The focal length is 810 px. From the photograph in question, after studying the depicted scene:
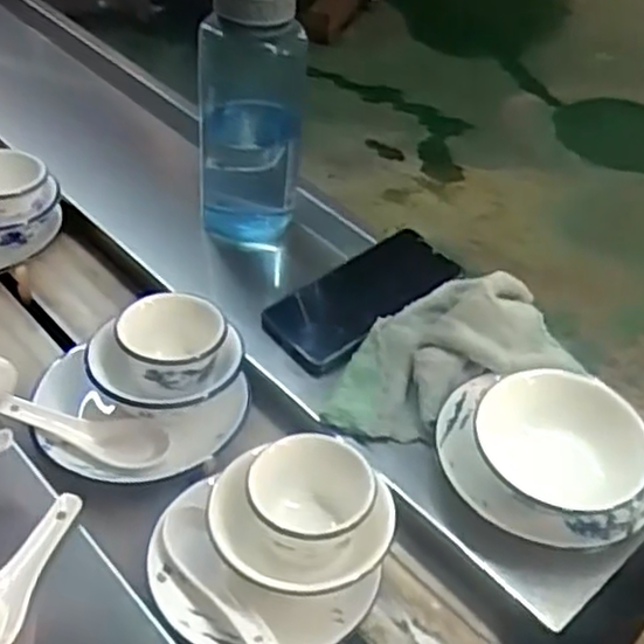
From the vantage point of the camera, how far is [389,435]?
0.579 m

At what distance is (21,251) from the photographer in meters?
0.739

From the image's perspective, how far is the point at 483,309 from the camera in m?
0.610

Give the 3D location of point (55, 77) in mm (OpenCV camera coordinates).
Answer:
(-442, -406, 1378)

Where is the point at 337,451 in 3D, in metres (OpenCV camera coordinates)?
(0.010, 0.083, 0.521)

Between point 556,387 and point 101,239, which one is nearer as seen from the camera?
point 556,387

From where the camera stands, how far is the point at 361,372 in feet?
1.989

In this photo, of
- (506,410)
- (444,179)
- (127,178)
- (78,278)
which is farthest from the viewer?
(444,179)

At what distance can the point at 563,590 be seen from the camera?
0.491 meters

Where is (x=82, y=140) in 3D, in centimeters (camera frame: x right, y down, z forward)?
(-40.8, -30.9, 141.1)

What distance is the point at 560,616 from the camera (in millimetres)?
484

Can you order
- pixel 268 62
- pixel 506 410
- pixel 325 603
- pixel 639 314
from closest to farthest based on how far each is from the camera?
pixel 325 603 < pixel 506 410 < pixel 268 62 < pixel 639 314

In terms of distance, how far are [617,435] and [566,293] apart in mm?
1455

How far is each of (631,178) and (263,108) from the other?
6.725 feet

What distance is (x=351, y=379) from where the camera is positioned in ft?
1.978

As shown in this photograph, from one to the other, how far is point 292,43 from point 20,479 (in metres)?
0.383

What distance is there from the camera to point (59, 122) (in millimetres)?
1425

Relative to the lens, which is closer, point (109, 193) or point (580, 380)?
point (580, 380)

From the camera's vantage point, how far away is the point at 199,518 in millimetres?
532

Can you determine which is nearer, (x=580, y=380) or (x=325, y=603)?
(x=325, y=603)

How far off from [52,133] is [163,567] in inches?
44.46

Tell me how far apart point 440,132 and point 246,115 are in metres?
1.976

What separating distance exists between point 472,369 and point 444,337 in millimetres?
32
